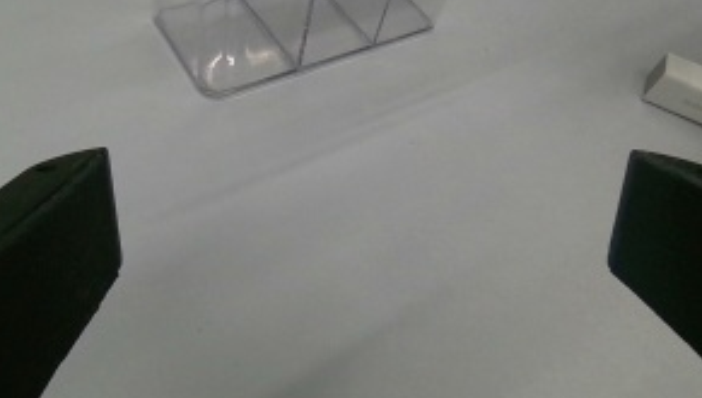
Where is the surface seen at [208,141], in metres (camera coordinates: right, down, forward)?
(-0.054, -0.022, 0.195)

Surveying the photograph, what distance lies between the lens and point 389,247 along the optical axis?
18.7cm

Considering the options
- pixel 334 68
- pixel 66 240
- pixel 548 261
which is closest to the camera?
pixel 66 240

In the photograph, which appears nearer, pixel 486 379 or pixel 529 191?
pixel 486 379

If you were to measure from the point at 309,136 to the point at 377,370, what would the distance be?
0.09 metres

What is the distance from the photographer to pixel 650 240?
89 mm

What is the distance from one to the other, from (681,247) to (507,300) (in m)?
0.11

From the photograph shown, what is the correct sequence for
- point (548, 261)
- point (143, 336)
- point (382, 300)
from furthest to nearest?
point (548, 261) → point (382, 300) → point (143, 336)

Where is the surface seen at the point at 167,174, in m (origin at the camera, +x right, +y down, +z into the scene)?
(-0.065, -0.009, 0.183)

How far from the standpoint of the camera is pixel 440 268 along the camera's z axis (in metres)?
0.19

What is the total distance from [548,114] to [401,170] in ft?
0.28

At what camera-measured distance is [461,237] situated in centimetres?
19.7

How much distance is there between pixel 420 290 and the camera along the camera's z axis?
0.595 ft

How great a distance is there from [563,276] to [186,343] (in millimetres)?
134

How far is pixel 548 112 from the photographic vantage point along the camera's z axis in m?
0.25

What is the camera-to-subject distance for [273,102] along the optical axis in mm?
212

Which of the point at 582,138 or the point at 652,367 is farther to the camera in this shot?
the point at 582,138

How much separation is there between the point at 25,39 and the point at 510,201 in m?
0.21

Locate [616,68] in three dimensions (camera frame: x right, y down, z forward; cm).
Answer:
(14.0, -6.9, 27.7)

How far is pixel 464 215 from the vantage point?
0.20 metres

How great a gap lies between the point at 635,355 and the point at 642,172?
0.12 meters

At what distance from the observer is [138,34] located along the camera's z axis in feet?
0.71
